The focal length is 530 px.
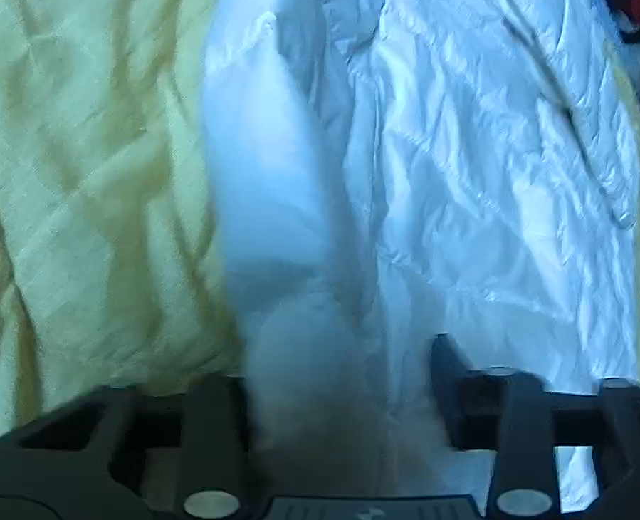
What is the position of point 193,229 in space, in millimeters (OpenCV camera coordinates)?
(-35, -8, 143)

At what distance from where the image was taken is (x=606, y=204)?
1.518 feet

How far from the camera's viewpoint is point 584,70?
361 mm

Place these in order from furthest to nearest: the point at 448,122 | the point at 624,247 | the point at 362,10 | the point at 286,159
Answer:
the point at 624,247 > the point at 448,122 > the point at 362,10 > the point at 286,159

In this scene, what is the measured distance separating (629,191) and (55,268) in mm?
567

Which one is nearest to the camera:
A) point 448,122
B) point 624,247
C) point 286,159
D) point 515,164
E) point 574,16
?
point 286,159

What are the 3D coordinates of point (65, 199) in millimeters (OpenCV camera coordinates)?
(-62, -14, 118)

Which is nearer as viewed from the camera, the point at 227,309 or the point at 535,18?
the point at 227,309

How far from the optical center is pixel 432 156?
0.218m

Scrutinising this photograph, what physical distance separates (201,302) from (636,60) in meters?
2.048

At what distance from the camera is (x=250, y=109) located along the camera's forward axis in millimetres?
116

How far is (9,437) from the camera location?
0.073 metres

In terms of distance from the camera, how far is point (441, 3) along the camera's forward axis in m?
0.254

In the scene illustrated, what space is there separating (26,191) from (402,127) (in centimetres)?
14.7

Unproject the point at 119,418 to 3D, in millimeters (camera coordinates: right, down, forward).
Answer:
(-35, 27, 84)

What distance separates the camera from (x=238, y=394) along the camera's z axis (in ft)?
0.330

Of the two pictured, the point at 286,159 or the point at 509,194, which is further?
the point at 509,194

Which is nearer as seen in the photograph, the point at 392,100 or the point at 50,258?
the point at 50,258

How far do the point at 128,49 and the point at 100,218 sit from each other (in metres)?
0.050

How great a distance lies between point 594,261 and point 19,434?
366 millimetres

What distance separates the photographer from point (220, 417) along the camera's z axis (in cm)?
8.7

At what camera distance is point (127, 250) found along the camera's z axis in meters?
0.128

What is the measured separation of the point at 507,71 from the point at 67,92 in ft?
0.846
